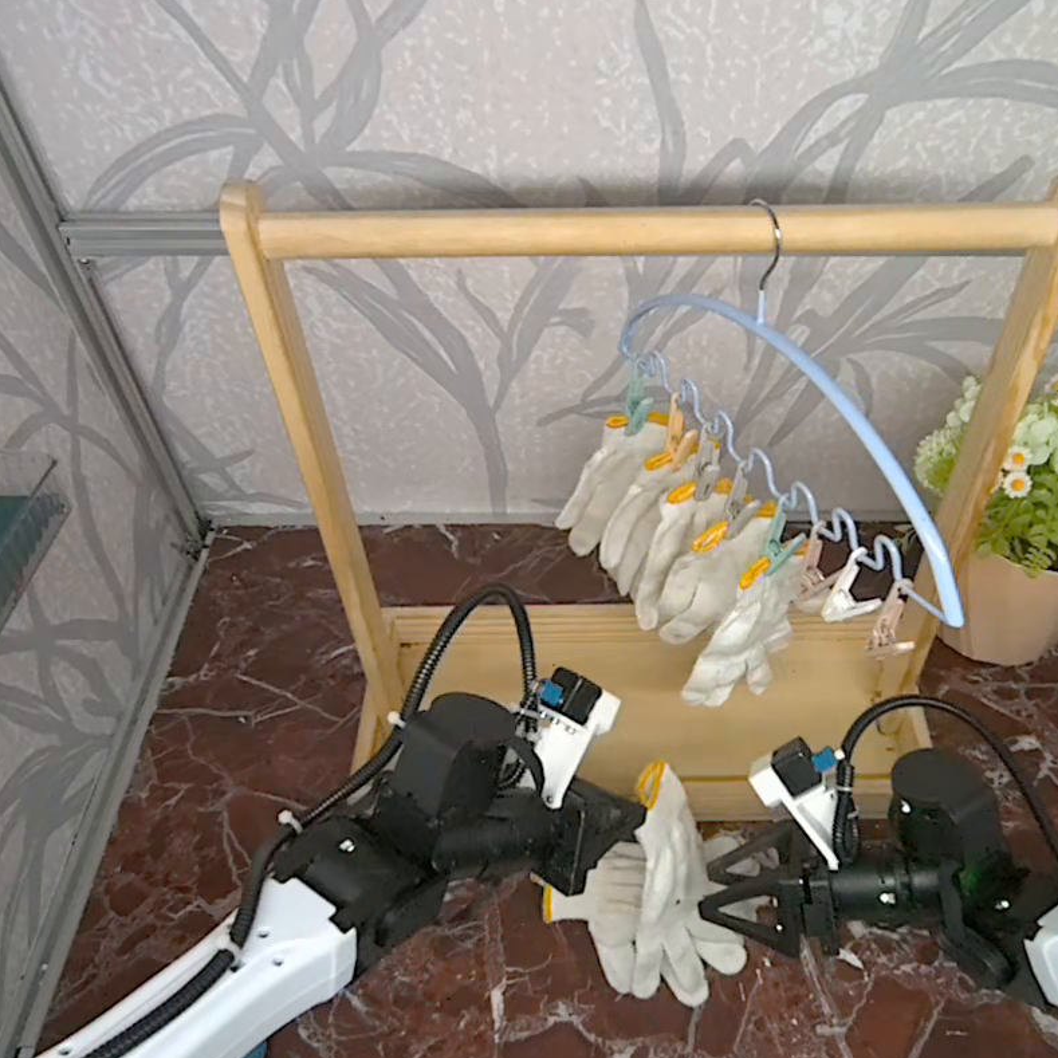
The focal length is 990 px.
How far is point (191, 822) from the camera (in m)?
0.97
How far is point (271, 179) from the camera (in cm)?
93.9
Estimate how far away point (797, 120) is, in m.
0.90
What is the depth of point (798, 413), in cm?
116.5
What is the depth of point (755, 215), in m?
0.61
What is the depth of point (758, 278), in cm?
103.5
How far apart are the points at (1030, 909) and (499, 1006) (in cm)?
45.6
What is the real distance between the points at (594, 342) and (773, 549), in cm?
42.5
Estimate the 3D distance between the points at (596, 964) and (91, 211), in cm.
85.4
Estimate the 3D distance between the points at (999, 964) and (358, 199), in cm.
86.1
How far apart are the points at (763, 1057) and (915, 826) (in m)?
0.29
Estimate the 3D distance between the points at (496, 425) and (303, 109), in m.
0.39
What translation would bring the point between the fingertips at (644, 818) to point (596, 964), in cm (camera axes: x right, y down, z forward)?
-4.0, 15.4, 11.4
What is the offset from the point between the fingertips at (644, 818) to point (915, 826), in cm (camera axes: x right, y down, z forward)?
18.5, -1.2, -8.0
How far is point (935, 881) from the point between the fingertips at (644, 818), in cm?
21.6
